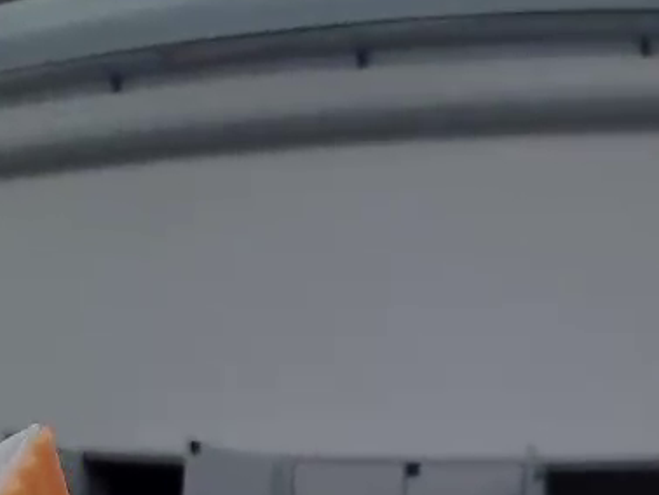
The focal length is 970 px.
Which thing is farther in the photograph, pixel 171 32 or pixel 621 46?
pixel 171 32

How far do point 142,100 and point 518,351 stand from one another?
258.8cm

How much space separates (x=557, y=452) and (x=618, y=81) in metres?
1.91

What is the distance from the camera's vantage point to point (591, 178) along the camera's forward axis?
433.4 centimetres

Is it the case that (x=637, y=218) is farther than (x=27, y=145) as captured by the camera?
No

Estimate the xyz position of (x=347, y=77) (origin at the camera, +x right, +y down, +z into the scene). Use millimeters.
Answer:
(85, -890, 4968)

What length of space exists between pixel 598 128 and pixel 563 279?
0.83 m

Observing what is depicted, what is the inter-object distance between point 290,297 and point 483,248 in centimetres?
91.2

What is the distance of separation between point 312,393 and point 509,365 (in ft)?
2.85

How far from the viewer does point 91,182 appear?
505.9cm

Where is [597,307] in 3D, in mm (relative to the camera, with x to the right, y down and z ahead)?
(1154, 257, 4044)

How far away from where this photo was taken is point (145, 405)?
4367mm

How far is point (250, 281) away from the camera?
4521mm

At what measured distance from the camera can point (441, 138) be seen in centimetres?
463.5

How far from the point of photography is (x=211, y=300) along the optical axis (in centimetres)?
452.2

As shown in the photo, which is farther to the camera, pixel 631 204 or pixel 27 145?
pixel 27 145

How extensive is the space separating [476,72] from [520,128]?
0.43m

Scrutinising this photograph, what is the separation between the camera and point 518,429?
12.768 feet

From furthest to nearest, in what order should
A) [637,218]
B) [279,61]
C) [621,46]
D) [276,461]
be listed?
[279,61], [621,46], [637,218], [276,461]

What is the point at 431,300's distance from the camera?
424.5 cm

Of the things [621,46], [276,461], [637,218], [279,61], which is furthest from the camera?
[279,61]

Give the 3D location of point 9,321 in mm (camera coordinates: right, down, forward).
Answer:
(-1715, 369, 4790)

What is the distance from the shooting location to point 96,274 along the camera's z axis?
4773 millimetres
